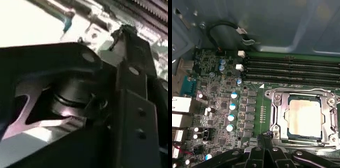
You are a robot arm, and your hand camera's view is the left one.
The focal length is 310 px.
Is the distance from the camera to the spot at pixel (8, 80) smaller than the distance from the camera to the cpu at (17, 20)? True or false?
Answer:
True.
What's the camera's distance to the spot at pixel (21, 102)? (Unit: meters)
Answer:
It's roughly 0.100 m from the lens.
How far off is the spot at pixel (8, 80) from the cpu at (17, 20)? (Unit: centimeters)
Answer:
Estimated: 8.4 cm.
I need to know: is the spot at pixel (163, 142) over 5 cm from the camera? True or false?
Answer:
True.
